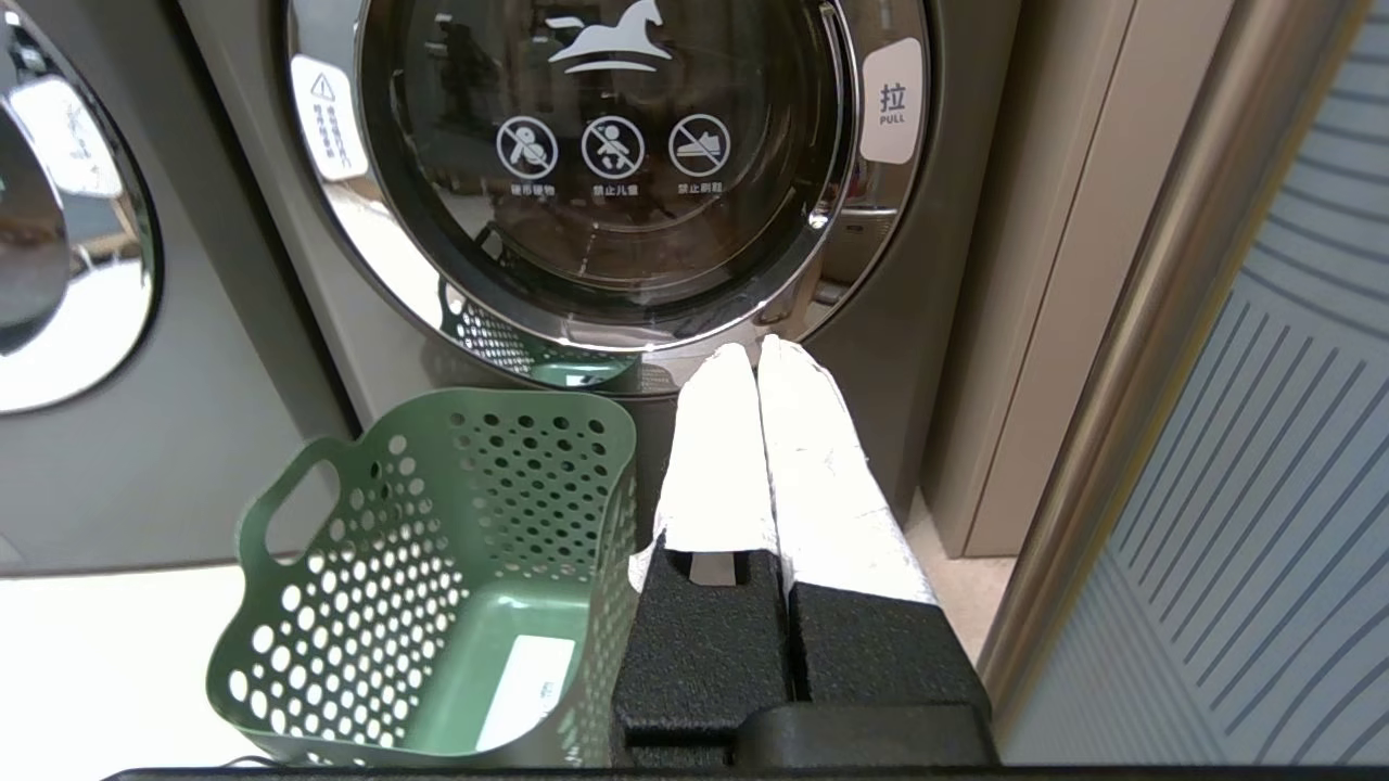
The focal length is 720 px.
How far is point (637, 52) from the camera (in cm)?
56.2
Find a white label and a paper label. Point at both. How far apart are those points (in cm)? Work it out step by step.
White label: pixel (320, 79), depth ~ 56.7 cm
Paper label: pixel (894, 66), depth ~ 56.6 cm
Difference in the image plane ~ 45.8 cm
Depth difference = 56.7 - 56.6 = 0.1 cm
Straight-line distance = sqrt(difference in the image plane**2 + depth difference**2) = sqrt(45.8**2 + 0.1**2) = 45.8 cm
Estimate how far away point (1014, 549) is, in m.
0.93
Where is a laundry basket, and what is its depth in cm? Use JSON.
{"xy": [421, 647], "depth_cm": 78.9}
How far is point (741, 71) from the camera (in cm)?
57.4
